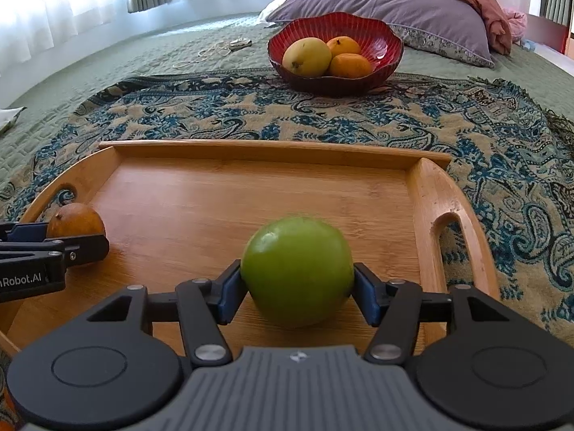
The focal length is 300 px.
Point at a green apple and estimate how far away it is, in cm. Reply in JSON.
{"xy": [297, 269], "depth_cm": 11.0}
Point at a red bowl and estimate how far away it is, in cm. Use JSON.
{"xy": [378, 37], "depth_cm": 44.3}
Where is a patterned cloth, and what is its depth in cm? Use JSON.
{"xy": [505, 179], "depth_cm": 23.7}
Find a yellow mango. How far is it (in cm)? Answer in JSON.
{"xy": [306, 57], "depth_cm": 39.7}
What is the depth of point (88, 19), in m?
0.97
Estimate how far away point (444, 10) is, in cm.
61.0
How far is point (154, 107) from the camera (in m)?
0.41
